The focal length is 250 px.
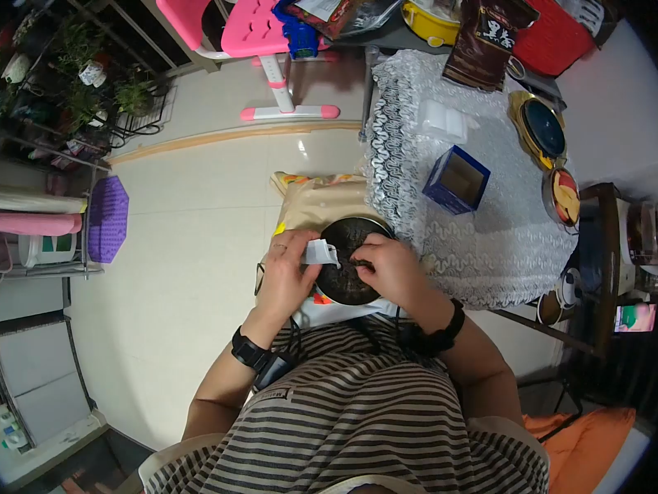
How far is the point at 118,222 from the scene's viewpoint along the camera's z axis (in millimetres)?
1022

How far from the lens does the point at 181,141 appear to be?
36.76 inches

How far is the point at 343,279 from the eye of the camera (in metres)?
0.440

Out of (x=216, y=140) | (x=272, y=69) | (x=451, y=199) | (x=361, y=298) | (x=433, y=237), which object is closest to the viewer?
(x=451, y=199)

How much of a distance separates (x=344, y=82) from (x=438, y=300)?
3.205ft

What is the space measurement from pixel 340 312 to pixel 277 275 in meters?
0.162

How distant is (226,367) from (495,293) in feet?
1.592

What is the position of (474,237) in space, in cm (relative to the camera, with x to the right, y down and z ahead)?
(27.0, -1.7, 41.4)

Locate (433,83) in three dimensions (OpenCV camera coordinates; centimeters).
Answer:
(22.1, -33.5, 41.3)

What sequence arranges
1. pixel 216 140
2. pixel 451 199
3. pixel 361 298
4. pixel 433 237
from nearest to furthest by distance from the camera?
pixel 451 199
pixel 433 237
pixel 361 298
pixel 216 140

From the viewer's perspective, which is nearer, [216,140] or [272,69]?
[272,69]

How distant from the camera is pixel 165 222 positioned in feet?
3.293

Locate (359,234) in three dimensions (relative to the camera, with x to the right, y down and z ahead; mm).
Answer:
(53, -23, 446)

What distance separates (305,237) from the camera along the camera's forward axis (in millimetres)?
361

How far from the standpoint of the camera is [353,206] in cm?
46.6

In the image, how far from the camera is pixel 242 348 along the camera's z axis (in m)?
0.327

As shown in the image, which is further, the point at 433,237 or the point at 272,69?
the point at 272,69

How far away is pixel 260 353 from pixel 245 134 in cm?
90.4

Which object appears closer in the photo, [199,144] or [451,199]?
[451,199]

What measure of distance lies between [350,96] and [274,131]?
13.81 inches

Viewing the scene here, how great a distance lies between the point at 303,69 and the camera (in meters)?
0.927

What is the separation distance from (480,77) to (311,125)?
28.08 inches

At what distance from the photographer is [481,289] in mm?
399
